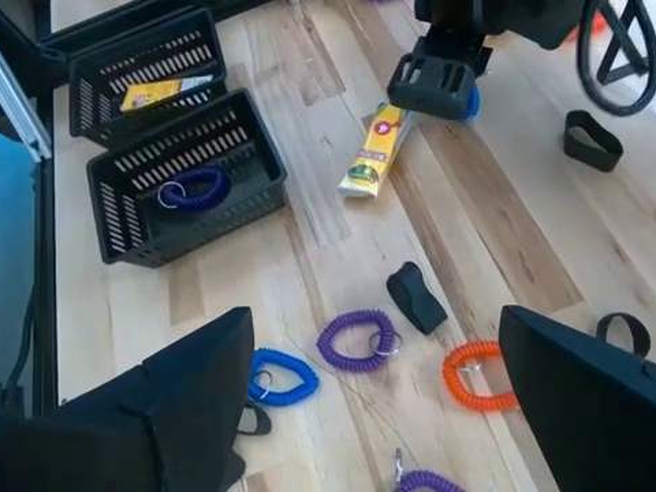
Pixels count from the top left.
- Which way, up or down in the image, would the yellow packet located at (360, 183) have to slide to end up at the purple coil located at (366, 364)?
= down
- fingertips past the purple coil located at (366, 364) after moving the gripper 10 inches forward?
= yes
